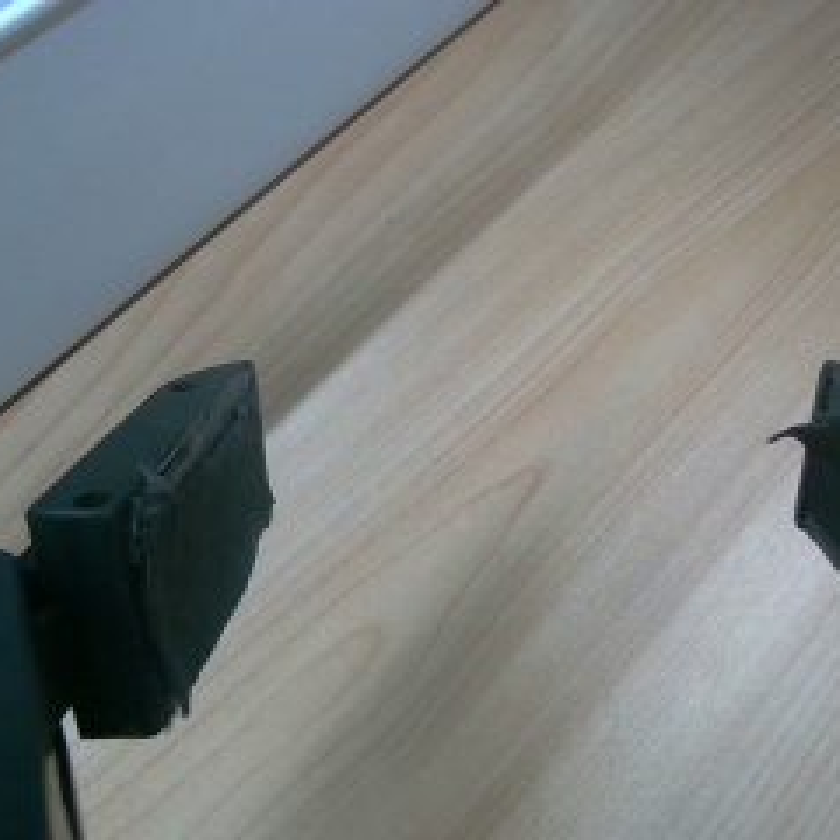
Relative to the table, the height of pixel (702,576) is 0.0 centimeters.
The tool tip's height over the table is 6.3 centimeters.
